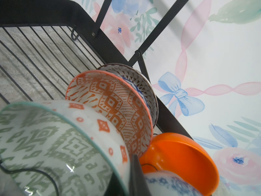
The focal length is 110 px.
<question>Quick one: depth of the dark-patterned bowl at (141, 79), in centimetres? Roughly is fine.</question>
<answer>It's 14 centimetres away.</answer>
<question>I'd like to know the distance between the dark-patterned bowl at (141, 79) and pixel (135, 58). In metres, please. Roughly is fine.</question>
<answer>Just about 0.10 metres.</answer>
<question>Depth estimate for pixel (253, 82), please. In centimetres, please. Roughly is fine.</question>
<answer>24 centimetres or so.</answer>
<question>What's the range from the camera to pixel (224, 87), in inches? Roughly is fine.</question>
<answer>Its depth is about 11 inches.</answer>
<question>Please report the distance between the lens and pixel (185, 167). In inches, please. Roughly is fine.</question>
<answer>Depth: 8 inches.</answer>
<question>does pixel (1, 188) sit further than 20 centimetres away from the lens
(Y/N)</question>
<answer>N</answer>
